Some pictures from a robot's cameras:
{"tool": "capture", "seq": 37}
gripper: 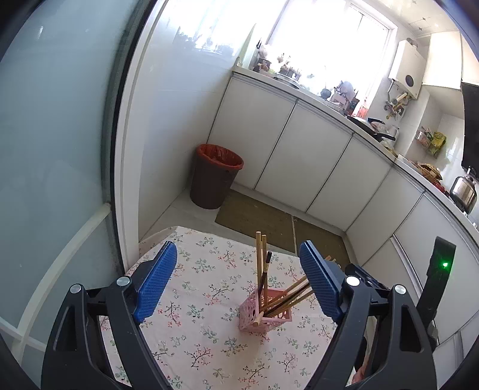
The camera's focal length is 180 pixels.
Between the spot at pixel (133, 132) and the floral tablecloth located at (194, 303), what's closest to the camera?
the spot at pixel (133, 132)

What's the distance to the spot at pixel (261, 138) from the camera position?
about 103.8cm

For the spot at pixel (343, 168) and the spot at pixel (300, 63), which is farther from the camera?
the spot at pixel (300, 63)

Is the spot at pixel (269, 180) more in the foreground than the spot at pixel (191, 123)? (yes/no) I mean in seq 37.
no

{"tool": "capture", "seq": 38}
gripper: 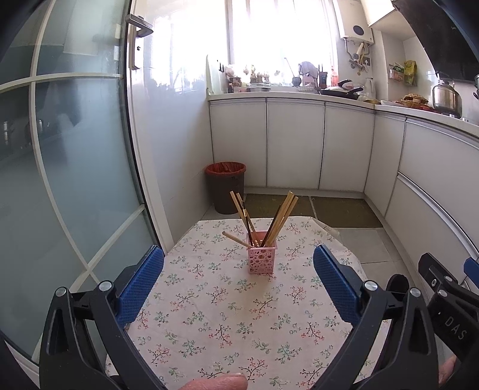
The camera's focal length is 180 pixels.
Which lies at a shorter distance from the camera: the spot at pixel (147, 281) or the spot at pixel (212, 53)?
the spot at pixel (147, 281)

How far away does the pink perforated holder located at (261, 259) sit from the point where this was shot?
about 45.2cm

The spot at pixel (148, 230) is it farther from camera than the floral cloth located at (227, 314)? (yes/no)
yes

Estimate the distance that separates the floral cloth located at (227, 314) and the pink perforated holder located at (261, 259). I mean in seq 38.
about 16.5cm

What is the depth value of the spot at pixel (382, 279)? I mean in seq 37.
about 70.9cm

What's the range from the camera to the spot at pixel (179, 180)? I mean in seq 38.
about 87.7cm

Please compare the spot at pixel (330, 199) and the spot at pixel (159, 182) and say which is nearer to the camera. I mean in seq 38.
the spot at pixel (159, 182)

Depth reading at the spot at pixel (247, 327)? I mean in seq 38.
about 33.2cm

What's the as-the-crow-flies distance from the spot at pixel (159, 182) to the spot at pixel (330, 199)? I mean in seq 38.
about 120.4cm

